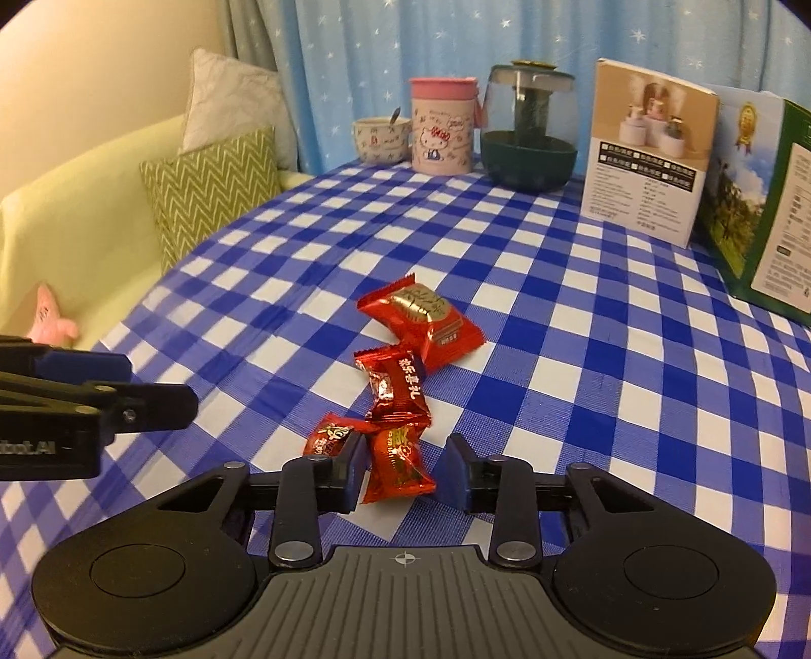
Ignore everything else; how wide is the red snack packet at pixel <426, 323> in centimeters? Roughly 3.6 centimetres.
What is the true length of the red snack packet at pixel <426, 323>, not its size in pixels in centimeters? Maybe 6.4 centimetres.
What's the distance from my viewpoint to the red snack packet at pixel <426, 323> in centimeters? 21.1 centimetres from the camera.
